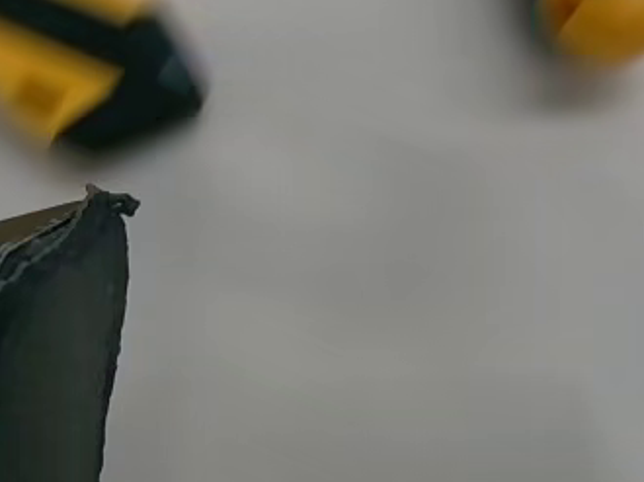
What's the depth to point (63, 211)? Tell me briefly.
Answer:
About 84 mm.
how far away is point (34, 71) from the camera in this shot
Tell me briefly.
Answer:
170 mm or so.
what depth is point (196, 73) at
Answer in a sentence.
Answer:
The camera is 167 mm from point (196, 73).
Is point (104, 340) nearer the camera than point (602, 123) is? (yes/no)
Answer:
yes
